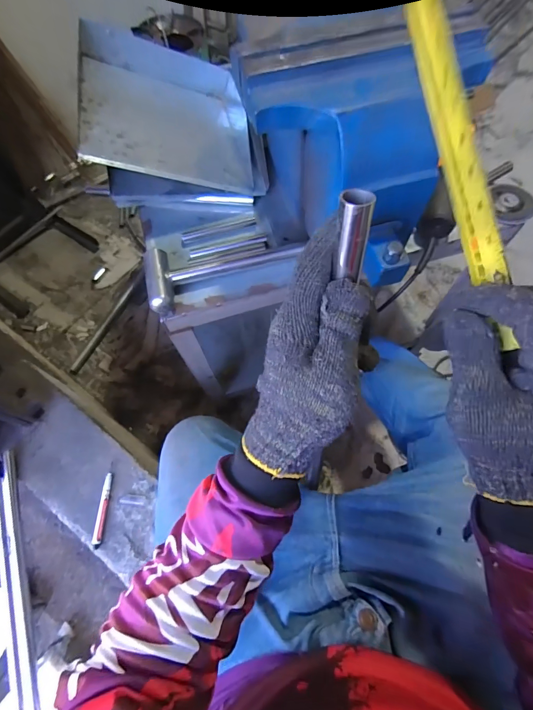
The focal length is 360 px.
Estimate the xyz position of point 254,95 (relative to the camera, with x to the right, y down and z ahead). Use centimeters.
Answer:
(-1.2, -25.4, 35.2)

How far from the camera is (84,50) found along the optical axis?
59.9 cm

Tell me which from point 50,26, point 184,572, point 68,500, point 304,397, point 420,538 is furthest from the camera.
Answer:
point 50,26

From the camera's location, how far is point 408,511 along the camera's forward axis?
1.451 ft

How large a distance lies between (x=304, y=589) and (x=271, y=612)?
46 millimetres

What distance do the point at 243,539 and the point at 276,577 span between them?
0.227 meters

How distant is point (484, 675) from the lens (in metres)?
0.361

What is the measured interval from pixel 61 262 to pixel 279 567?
3.965 feet

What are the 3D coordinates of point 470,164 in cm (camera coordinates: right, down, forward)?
(14.2, -13.3, 25.1)

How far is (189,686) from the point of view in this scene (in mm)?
254

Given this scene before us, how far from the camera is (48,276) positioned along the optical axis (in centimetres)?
121.2

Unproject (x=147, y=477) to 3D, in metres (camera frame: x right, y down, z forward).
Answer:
(-0.200, 0.205, 0.605)

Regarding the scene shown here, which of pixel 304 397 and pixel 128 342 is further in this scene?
pixel 128 342

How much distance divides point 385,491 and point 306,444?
0.932ft

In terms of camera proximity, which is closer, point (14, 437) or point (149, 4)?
point (14, 437)

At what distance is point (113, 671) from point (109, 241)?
4.159 feet

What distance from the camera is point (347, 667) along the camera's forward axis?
34.7 cm

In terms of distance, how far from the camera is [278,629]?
0.392 m

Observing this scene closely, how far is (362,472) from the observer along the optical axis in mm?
932

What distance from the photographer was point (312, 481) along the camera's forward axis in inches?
19.72

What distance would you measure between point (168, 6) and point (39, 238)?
87.2 centimetres

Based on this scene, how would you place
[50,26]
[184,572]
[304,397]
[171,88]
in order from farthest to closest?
[50,26] → [171,88] → [184,572] → [304,397]
